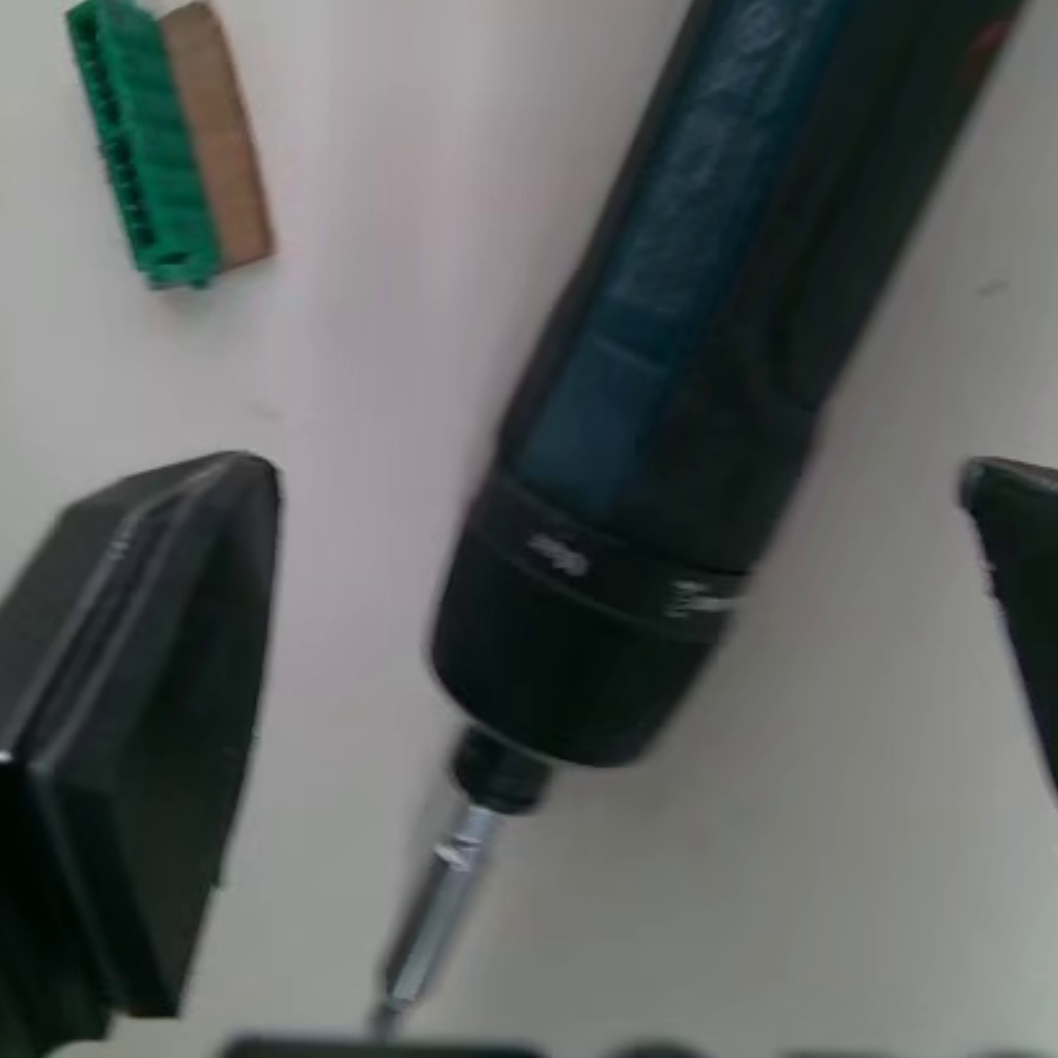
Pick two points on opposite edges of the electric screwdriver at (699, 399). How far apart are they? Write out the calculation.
Actual size ≈ 3.6 cm
Opposite edges: (549, 324), (808, 453)
Apparent size = √((808 − 549)² + (453 − 324)²) = 289 px
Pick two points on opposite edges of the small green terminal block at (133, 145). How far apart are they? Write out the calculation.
Actual size ≈ 1.4 cm
Opposite edges: (102, 154), (187, 130)
Apparent size = √((187 − 102)² + (154 − 130)²) = 88 px
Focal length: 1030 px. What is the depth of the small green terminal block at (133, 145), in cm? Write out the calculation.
Depth = focal length × actual size / apparent size = 1030 × 1.4 / 88 = 16.4 cm
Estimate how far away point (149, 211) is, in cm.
16.0
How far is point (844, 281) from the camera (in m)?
0.118
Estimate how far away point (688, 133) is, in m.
0.118
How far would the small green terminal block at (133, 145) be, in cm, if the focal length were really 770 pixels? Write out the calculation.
Depth = focal length × actual size / apparent size = 770 × 1.4 / 88 = 12.2 cm
